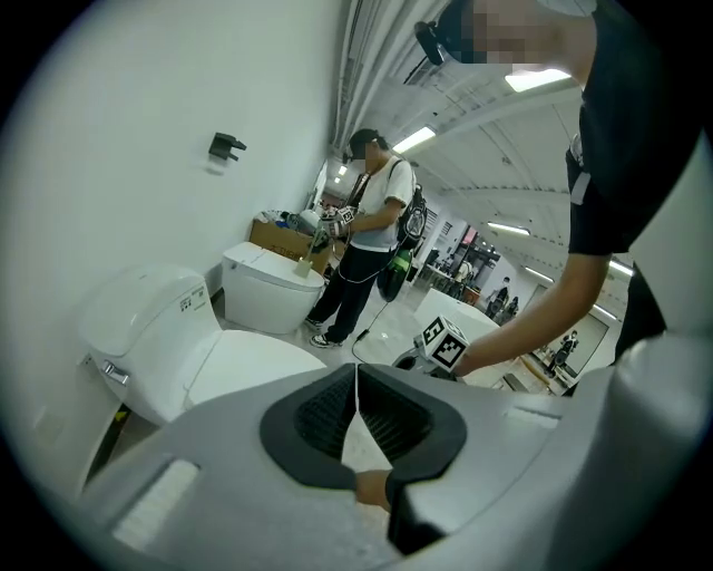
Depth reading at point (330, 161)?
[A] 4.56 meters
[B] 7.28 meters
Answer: [A] 4.56 meters
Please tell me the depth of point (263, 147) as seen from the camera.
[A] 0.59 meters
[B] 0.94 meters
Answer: [B] 0.94 meters
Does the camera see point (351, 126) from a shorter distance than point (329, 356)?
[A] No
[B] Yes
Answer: [A] No
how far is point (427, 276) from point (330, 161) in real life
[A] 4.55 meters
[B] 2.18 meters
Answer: [A] 4.55 meters
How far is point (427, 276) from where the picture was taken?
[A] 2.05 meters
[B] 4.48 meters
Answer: [B] 4.48 meters
